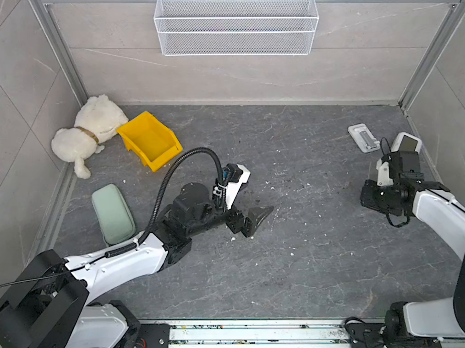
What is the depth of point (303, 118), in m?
1.20
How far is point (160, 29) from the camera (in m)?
0.90
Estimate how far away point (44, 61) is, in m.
0.98
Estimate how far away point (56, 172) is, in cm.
108.6
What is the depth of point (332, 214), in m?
0.96
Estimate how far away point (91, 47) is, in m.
1.09
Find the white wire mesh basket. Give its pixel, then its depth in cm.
(189, 28), 90.5 cm
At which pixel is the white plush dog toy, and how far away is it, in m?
(97, 118), 1.073 m
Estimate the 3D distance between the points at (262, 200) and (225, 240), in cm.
16.3
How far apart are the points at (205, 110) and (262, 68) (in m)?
0.25
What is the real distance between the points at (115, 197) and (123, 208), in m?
0.04
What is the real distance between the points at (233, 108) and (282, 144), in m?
0.24
